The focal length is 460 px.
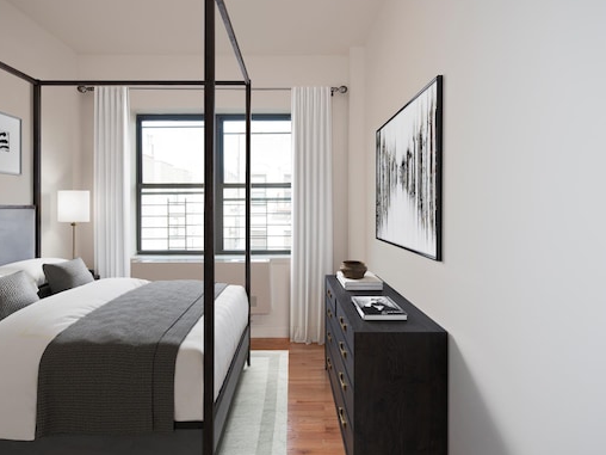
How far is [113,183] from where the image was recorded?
13.9ft

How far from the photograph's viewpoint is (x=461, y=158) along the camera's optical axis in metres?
1.95

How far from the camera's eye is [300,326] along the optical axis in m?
4.41

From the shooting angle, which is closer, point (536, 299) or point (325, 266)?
point (536, 299)

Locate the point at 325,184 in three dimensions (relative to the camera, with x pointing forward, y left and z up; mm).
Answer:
(4397, -209, 410)

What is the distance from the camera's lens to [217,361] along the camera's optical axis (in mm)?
2172

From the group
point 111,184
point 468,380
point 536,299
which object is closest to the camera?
point 536,299

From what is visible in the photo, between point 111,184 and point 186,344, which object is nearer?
point 186,344

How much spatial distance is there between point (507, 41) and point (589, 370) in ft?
3.41

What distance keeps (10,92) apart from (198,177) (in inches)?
72.9

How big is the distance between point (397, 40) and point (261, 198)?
2.17 m

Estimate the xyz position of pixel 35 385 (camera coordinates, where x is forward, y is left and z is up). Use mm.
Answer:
(1840, 1093, -642)

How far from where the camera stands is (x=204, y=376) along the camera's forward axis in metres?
1.90

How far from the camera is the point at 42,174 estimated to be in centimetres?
373

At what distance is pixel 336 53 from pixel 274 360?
290 centimetres

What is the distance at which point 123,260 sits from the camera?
4255 millimetres

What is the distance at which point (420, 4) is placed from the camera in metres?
2.52

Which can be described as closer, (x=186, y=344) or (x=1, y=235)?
(x=186, y=344)

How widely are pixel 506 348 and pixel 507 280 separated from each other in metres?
0.22

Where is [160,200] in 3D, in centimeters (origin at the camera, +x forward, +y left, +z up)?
(472, 148, 28)

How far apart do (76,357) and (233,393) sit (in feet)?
3.57

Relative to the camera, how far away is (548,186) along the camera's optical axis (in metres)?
1.29

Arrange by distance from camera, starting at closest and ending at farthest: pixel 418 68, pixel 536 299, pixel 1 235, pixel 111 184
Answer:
pixel 536 299 < pixel 418 68 < pixel 1 235 < pixel 111 184
